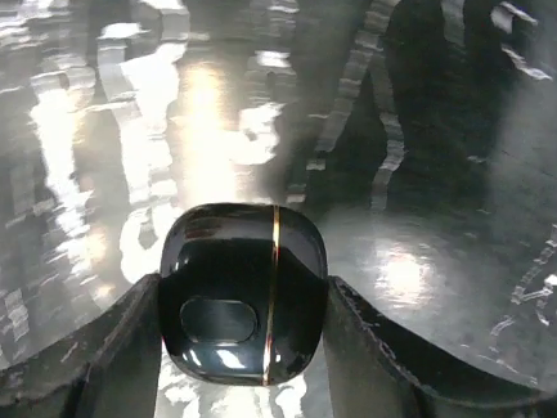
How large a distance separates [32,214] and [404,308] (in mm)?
160

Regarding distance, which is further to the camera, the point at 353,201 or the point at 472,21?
the point at 353,201

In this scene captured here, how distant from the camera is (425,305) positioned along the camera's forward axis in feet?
0.611

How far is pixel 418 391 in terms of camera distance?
64 mm

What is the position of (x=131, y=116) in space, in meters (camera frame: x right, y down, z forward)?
(-0.055, -0.035, 0.187)

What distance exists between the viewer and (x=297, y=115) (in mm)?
173

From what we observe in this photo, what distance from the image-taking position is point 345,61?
0.164m

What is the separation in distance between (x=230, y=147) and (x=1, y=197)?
11.1 cm

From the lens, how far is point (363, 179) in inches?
6.91

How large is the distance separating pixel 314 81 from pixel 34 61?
4.28 inches

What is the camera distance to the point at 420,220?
0.577ft

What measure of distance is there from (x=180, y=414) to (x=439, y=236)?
0.146 metres

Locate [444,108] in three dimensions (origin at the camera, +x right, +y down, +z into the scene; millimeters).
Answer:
(52, -32, 162)

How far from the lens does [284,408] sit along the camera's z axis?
218 mm

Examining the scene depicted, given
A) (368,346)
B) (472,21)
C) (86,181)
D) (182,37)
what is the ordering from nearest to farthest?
(368,346)
(472,21)
(182,37)
(86,181)

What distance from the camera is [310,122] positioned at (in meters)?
0.173

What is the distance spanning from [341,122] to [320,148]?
0.037ft

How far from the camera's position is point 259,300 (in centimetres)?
12.6

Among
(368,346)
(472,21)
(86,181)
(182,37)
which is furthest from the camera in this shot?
(86,181)

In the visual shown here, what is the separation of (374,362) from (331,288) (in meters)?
0.046

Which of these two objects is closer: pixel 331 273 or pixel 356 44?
pixel 356 44

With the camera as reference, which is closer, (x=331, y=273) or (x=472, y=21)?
(x=472, y=21)

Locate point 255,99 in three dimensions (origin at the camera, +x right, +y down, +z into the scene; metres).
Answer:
(-0.008, -0.038, 0.174)
